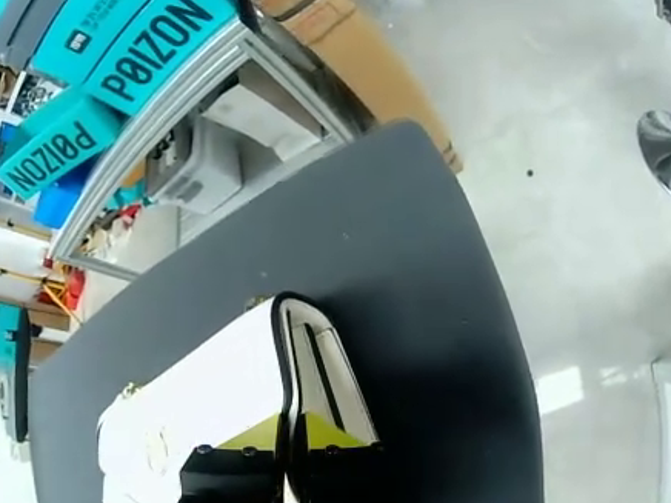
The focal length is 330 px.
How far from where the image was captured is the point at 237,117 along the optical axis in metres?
1.013

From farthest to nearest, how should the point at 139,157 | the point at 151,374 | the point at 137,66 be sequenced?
the point at 139,157, the point at 137,66, the point at 151,374

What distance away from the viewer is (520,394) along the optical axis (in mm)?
114

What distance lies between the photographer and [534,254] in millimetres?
770

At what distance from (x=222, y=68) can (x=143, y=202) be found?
1.749 metres

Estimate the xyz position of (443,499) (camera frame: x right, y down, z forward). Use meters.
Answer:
(0.054, 0.107, 0.109)

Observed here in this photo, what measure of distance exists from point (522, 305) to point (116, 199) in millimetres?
2311

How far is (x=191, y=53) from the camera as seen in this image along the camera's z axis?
53.2cm

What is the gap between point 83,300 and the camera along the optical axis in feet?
7.844

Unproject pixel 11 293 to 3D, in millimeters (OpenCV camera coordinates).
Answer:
(-3357, 303, 2110)

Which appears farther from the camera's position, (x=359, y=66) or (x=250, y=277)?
(x=359, y=66)

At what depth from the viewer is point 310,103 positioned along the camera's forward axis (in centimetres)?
69.3

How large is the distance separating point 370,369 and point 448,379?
3.9 centimetres

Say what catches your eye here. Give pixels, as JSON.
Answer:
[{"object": "bag", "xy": [199, 403]}]

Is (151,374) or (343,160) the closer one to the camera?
(343,160)

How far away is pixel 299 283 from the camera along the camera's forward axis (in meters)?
0.190

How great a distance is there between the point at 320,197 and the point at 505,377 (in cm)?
14.6

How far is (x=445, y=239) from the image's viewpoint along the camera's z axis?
155 millimetres
